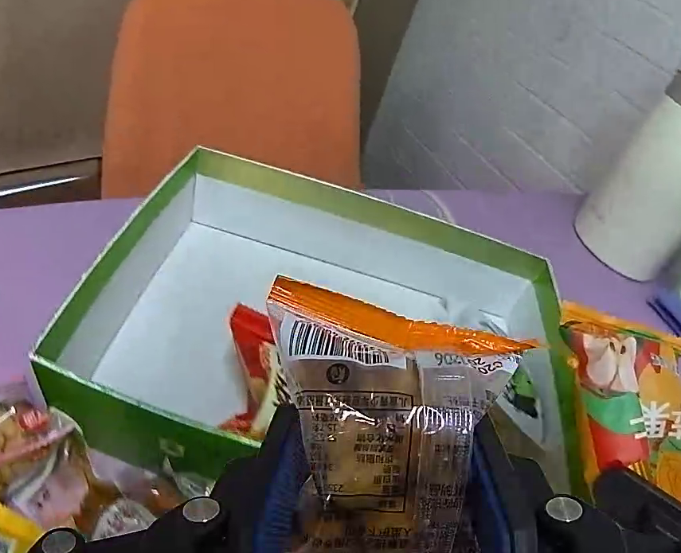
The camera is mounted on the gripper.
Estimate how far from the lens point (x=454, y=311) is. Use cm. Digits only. 37.1
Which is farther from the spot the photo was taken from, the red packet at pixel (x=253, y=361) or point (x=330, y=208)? point (x=330, y=208)
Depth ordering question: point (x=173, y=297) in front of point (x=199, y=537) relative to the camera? No
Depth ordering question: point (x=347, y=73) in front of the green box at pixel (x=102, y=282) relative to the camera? No
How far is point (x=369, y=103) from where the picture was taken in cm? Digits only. 108.6
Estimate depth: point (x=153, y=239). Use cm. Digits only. 29.6
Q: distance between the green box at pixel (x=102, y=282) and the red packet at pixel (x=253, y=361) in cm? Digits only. 9.1
